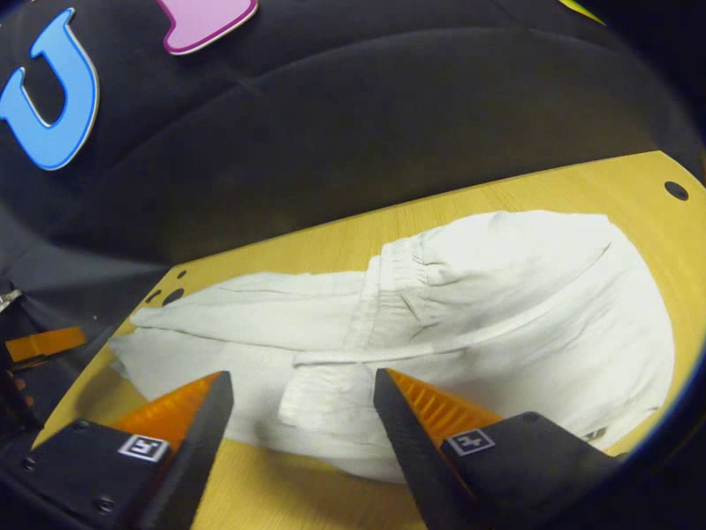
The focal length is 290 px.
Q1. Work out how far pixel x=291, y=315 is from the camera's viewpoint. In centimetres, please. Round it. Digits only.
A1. 27

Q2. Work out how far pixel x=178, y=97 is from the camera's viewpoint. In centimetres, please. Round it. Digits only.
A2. 22

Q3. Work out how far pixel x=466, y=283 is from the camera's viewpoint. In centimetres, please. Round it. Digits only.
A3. 22

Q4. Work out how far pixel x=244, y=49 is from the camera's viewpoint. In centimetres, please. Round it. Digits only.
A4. 19

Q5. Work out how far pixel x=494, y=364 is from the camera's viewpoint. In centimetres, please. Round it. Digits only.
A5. 17

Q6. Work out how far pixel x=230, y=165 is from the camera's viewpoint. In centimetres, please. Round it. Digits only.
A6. 32

